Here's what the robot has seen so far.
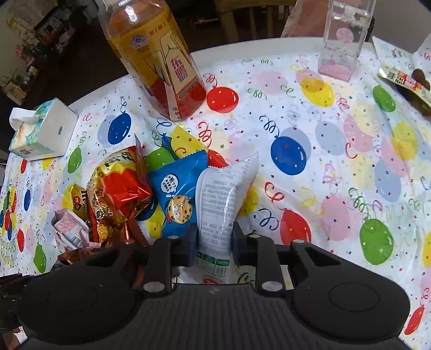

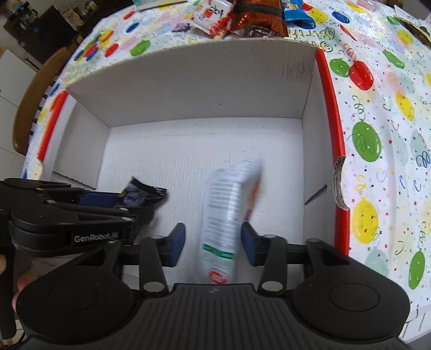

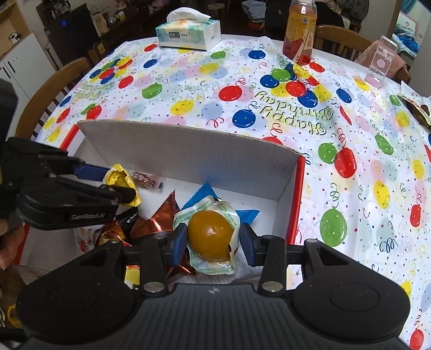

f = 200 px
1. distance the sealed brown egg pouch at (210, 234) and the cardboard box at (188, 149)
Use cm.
About 11.8 cm
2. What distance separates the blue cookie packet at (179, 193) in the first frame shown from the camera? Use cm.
About 18.4 cm
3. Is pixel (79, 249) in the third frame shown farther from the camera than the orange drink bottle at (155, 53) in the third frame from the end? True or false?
True
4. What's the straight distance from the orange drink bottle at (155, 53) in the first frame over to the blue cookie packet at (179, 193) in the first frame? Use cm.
About 13.2 cm
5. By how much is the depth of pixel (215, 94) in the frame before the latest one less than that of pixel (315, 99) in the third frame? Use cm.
14.5 cm
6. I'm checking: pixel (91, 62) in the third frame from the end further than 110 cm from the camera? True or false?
True
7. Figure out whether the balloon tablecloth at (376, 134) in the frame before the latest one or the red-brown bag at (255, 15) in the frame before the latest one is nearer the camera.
The balloon tablecloth
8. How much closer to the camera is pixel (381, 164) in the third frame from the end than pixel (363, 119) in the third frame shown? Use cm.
13.9 cm
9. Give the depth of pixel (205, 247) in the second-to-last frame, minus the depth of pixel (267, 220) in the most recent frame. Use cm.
-12.1 cm
